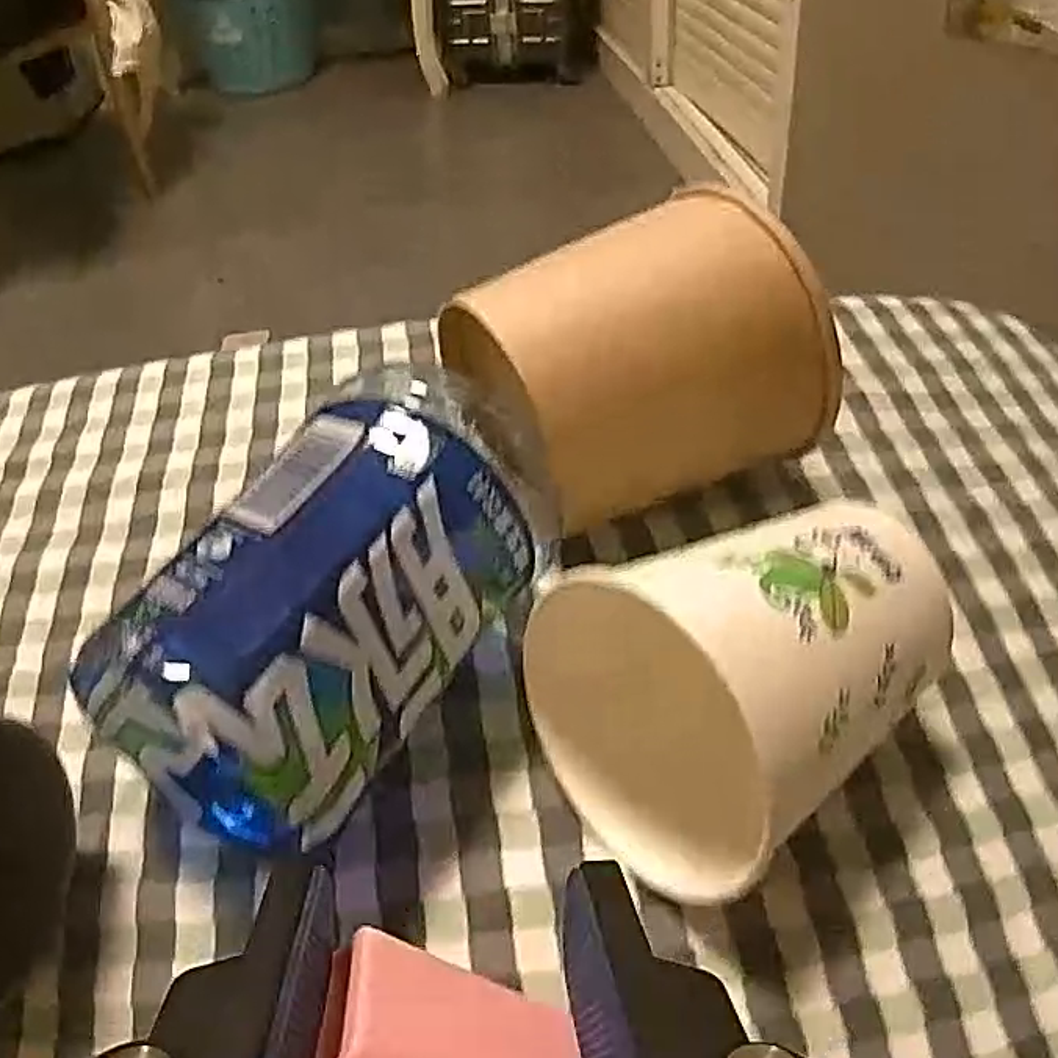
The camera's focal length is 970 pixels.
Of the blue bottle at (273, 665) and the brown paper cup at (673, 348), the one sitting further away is the brown paper cup.
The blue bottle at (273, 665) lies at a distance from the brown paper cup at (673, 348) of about 13 cm.
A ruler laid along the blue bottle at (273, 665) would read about 12 cm.
